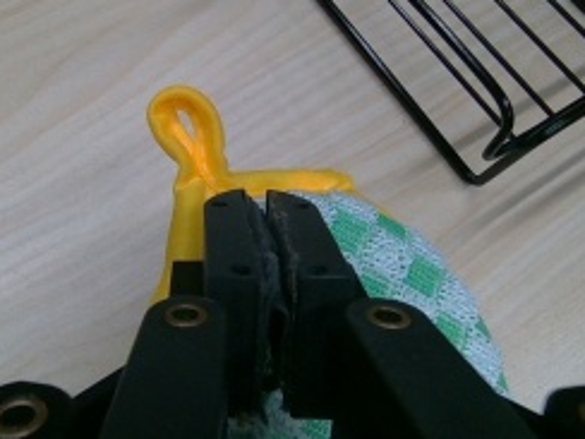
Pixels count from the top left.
**What's the depth of pixel (10, 197) in this frame? Answer in mm. Format: JSON**
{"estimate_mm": 180}

**distance from the round green-and-white checked pot holder near (403, 269) to pixel (387, 25)? Answer in mm. Format: JSON**
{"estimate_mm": 150}

**how far away is pixel (435, 437) from the camera in this shot
Answer in mm. Format: JSON**
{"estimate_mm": 55}

